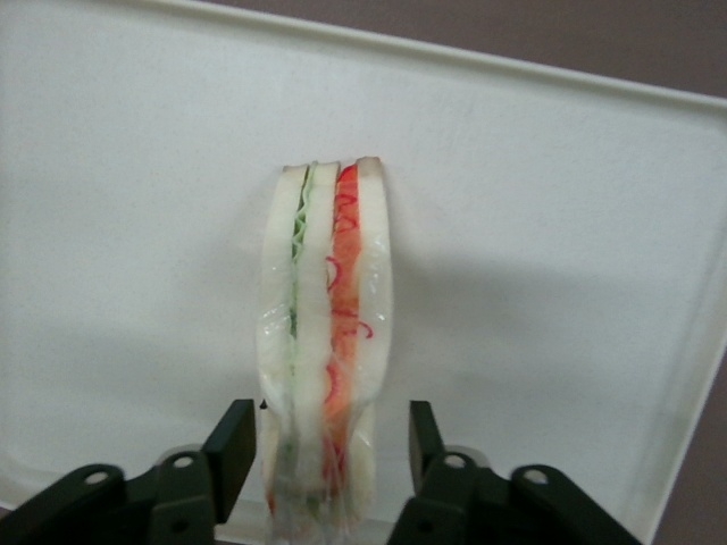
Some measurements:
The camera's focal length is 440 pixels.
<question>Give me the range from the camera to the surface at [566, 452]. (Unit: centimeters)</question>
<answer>About 24.1 cm</answer>
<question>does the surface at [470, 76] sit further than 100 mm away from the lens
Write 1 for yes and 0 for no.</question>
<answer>1</answer>
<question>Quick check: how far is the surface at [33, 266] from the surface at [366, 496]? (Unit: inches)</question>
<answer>About 7.8 in</answer>
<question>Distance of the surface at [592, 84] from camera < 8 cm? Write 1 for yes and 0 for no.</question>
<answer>0</answer>
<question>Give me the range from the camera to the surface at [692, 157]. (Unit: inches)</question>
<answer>About 8.1 in</answer>
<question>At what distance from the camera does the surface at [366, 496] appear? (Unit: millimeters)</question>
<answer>About 159 mm</answer>
